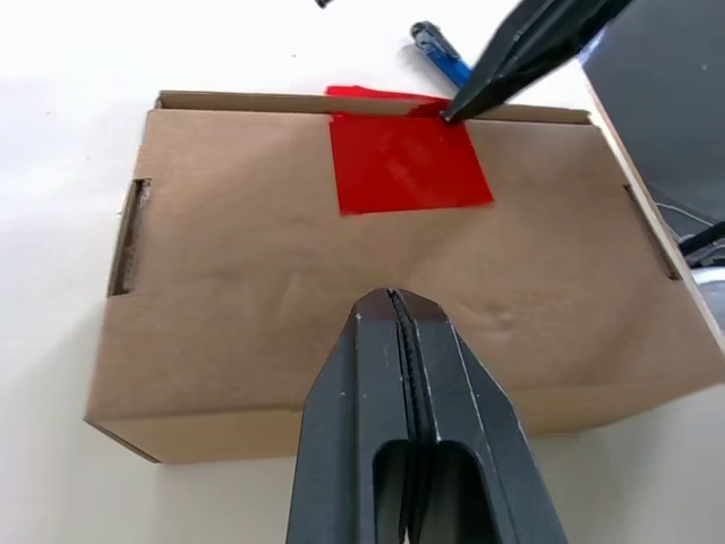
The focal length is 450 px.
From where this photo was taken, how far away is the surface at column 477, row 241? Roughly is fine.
roughly 0.12 metres
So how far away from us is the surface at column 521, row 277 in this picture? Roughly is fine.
roughly 0.11 metres
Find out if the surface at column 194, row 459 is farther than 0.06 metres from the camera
yep
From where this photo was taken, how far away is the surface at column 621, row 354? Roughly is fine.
roughly 0.11 metres
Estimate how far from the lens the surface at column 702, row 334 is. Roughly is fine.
roughly 0.11 metres
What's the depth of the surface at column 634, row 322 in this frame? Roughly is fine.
roughly 0.11 metres
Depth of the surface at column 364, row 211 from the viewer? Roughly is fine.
roughly 0.12 metres
